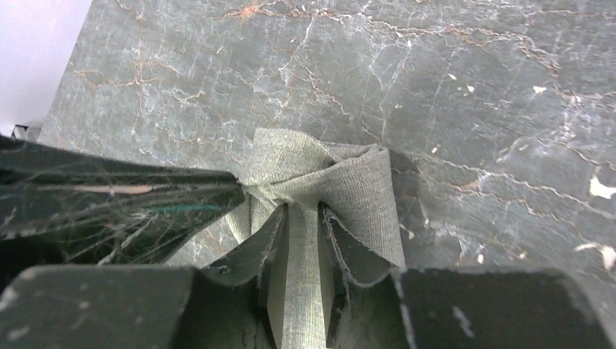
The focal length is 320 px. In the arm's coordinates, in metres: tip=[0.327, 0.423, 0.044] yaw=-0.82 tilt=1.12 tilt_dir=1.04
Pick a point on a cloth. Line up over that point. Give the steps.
Cloth: pixel (300, 171)
Spot straight below the gripper: (305, 211)
Gap right in the image ≈ 0.004 m
Gap up in the image ≈ 0.017 m
Image right, in the arm's axes = (cos(yaw), sin(yaw)) = (cos(-0.82), sin(-0.82)) = (0.682, -0.731)
Image up, in the arm's axes = (-sin(yaw), cos(yaw)) = (0.731, 0.682)
Move = gap right * image right + gap up * image up = 0.004 * (0.682, -0.731) + 0.017 * (0.731, 0.682) = (0.015, 0.009) m
Goal = tip + move = (0.327, 0.423) + (0.015, 0.009) = (0.342, 0.432) m
Distance to move = sqrt(0.015^2 + 0.009^2) = 0.017 m
Already lined up (within 0.02 m)? 0.017 < 0.02, so yes
